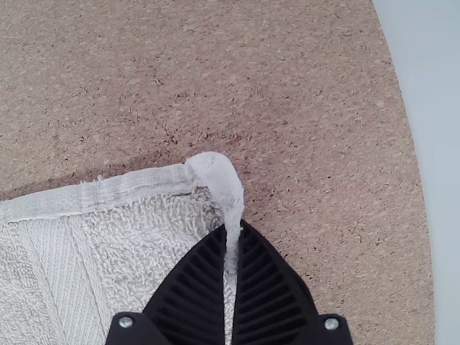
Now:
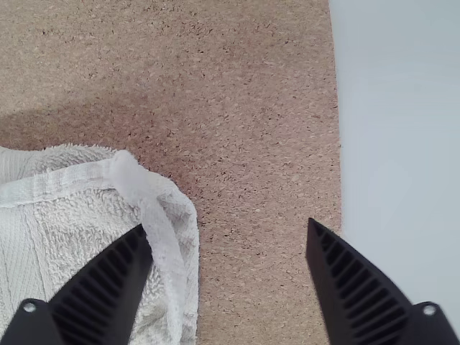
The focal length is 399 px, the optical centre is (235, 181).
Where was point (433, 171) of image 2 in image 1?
out of view
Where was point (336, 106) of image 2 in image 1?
[432, 292]
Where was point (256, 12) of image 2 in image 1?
[339, 211]
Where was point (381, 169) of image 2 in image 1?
out of view
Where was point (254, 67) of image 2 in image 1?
[346, 284]
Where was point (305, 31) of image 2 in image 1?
[398, 219]
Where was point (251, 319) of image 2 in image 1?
out of view
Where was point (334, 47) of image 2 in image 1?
[429, 224]
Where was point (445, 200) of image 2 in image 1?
out of view
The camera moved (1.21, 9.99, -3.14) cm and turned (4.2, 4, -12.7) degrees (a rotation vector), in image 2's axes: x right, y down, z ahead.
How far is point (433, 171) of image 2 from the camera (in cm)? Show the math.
Same point in image 1: out of view, so can't triangulate
Depth by eye ~ 16.7 cm
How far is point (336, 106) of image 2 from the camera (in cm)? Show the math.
Same point in image 1: (432, 292)
Lens distortion: too large to triangulate
Depth by eye ~ 16.3 cm
